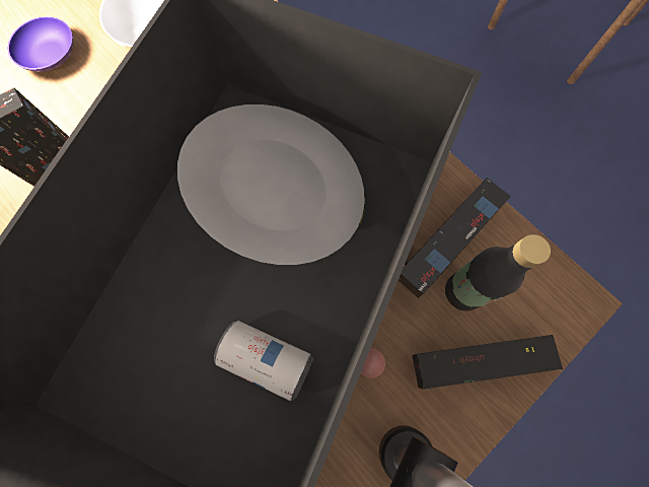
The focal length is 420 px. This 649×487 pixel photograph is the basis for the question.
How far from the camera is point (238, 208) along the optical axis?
0.559 m

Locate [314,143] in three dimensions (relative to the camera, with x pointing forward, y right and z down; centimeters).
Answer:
(64.5, -1.5, -15.3)

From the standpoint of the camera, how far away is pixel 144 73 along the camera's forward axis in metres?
0.540

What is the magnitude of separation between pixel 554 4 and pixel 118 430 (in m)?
2.086

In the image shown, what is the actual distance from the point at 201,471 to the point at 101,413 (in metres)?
0.164

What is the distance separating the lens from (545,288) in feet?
2.089

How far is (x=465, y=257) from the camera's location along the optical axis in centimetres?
65.3

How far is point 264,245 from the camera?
539 mm

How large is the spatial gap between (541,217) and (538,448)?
739 mm

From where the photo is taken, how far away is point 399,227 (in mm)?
666

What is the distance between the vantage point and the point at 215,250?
660mm

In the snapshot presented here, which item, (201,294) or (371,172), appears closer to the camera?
(201,294)

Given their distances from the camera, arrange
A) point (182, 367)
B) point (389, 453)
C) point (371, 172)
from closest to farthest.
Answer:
point (389, 453) → point (182, 367) → point (371, 172)

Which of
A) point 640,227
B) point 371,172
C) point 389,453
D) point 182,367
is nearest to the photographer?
point 389,453

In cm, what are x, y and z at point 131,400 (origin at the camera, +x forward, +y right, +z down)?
(59.8, -27.5, 22.3)

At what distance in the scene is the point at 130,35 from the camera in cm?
77.9

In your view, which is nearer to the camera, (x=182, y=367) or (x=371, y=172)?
(x=182, y=367)

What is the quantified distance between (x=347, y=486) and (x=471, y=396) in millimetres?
211

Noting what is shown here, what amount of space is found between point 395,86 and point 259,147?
0.691 ft

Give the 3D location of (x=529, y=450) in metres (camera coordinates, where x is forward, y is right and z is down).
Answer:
(1.244, 0.609, 0.615)

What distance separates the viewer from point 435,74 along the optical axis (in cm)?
51.7

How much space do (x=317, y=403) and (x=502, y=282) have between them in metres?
0.301

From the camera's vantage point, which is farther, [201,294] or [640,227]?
[640,227]
